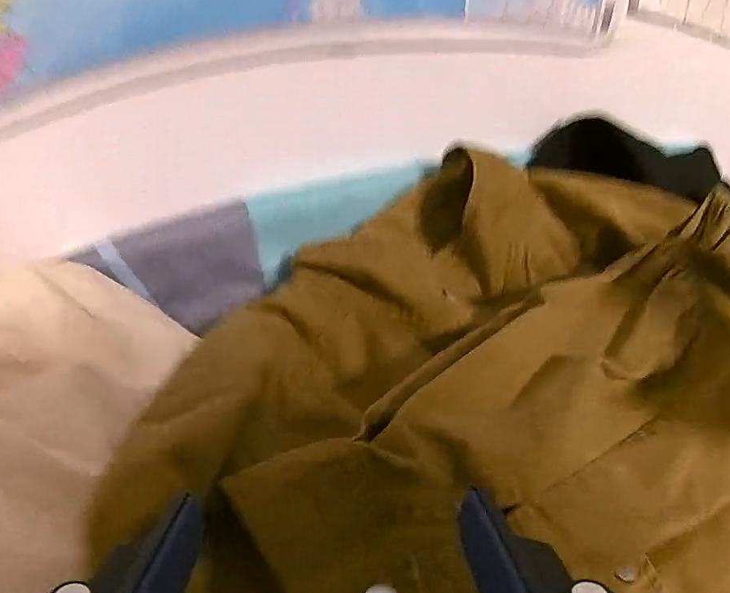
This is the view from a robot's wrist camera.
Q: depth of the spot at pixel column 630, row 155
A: 13.2 inches
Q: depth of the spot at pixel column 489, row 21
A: 11.6 inches
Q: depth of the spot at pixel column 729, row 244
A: 11.4 inches
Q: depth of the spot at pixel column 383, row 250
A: 11.3 inches
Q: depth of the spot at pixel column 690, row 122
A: 18.2 inches
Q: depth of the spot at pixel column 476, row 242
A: 12.1 inches
